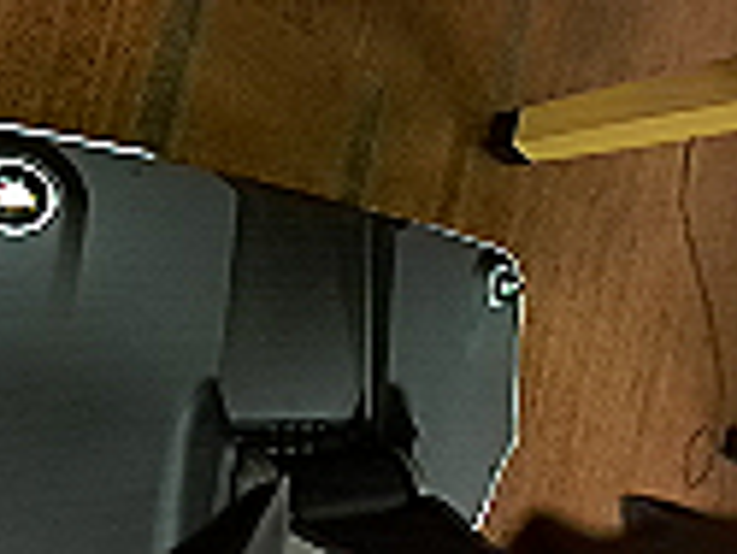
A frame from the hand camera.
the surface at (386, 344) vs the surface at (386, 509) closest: The surface at (386, 509)
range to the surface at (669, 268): 60.7 inches
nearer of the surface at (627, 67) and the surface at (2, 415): The surface at (2, 415)
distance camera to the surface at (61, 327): 16.1 inches
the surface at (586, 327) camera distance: 52.1 inches
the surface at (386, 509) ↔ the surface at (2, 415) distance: 12.1 inches
